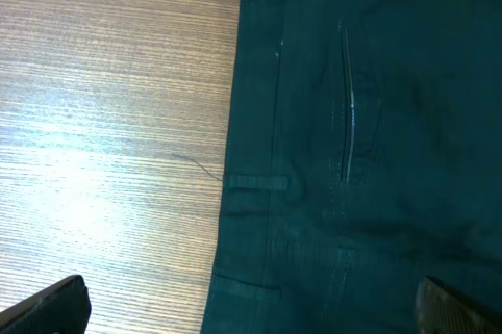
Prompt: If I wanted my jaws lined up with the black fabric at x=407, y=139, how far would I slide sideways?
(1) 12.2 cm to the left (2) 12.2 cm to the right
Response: 2

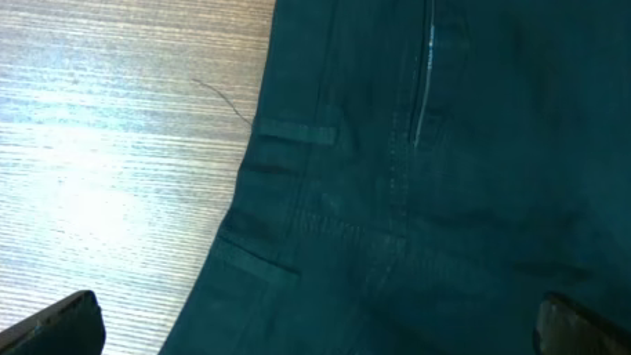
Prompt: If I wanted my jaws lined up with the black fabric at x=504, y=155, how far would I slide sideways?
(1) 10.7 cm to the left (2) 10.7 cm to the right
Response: 2

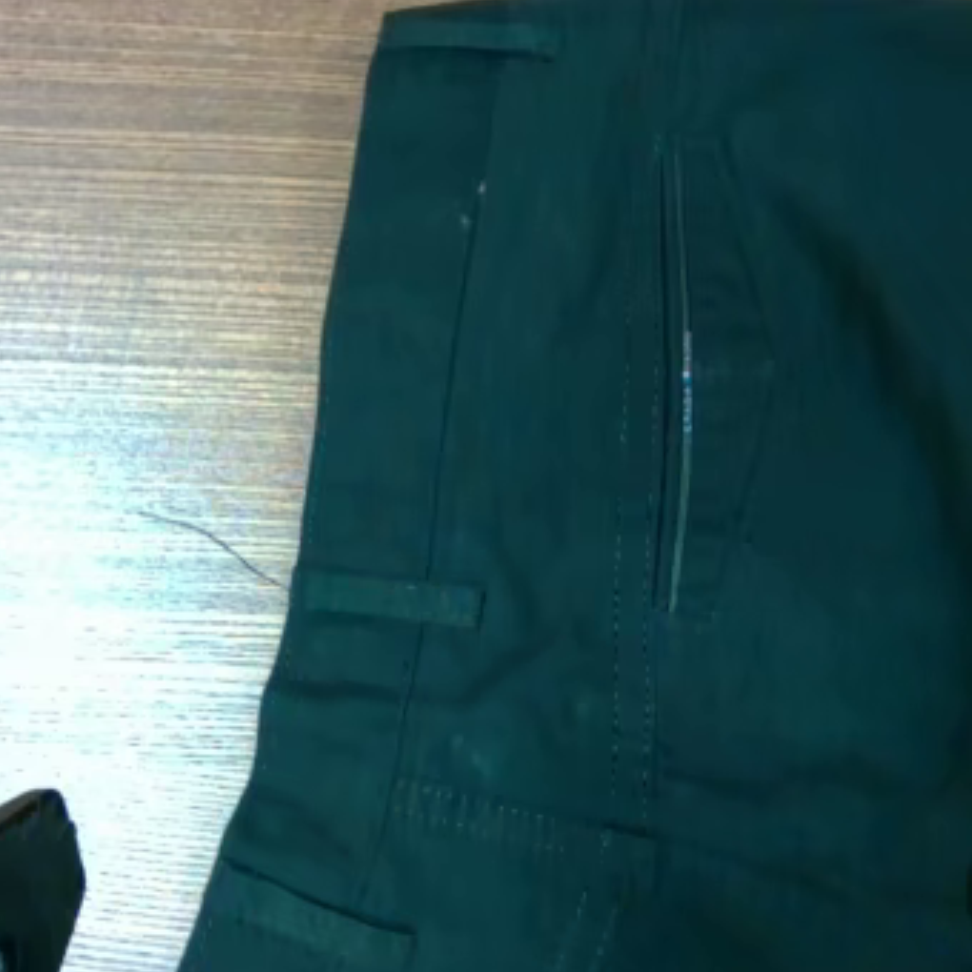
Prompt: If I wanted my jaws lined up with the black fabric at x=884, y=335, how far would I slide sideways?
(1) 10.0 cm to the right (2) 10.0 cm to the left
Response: 1

